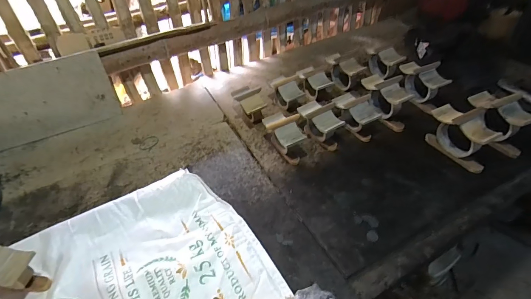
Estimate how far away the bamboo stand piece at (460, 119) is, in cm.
63.7
